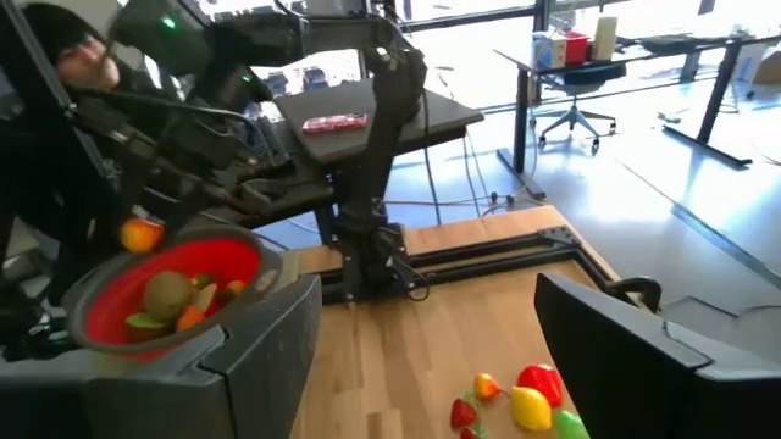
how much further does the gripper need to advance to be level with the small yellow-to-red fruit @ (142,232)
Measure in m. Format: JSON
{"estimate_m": 0.235}
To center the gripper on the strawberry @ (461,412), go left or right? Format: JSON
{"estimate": "right"}
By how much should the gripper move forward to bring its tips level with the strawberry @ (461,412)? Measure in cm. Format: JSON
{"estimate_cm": 27.3}
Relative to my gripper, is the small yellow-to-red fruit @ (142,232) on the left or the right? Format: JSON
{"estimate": "left"}
